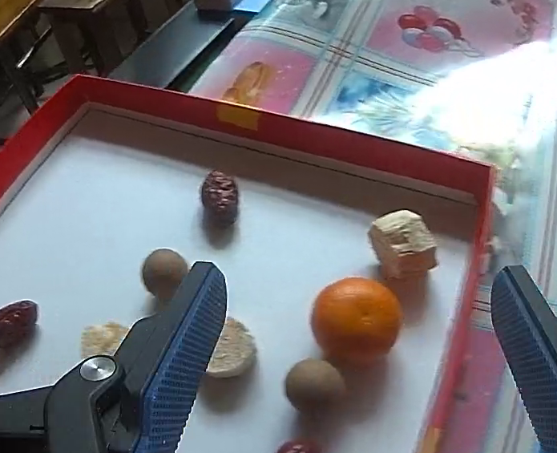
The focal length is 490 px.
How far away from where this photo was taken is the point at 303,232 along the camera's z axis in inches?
9.10

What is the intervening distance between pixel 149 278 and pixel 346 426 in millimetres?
98

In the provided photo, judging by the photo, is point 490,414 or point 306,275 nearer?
point 490,414

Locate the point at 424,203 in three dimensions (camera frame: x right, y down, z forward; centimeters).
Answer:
(7.1, -1.1, 23.3)

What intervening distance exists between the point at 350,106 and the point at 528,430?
8.14 inches

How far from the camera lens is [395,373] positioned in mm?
185

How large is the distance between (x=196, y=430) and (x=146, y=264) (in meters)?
0.071

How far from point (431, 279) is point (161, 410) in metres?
0.153

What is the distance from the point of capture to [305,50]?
30.7 centimetres

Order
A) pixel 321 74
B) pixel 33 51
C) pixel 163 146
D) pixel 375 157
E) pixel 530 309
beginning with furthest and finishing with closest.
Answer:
pixel 33 51
pixel 321 74
pixel 163 146
pixel 375 157
pixel 530 309

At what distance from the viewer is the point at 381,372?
0.186 metres

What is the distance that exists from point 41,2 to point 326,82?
1.264 meters

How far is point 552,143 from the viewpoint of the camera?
24.8 centimetres

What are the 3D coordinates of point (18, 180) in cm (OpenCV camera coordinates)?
(-16.1, -2.2, 27.4)

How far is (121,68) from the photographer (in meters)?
0.359

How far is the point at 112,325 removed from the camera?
7.55 inches

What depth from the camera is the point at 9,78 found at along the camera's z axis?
1168 mm

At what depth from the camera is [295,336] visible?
0.655ft

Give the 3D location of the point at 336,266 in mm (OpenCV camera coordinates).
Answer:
(25, 18, 217)

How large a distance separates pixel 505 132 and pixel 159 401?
0.248m

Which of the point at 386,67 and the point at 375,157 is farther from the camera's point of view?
the point at 386,67

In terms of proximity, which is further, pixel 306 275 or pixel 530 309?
pixel 306 275

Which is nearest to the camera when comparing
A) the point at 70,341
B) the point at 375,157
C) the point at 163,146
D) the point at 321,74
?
the point at 70,341
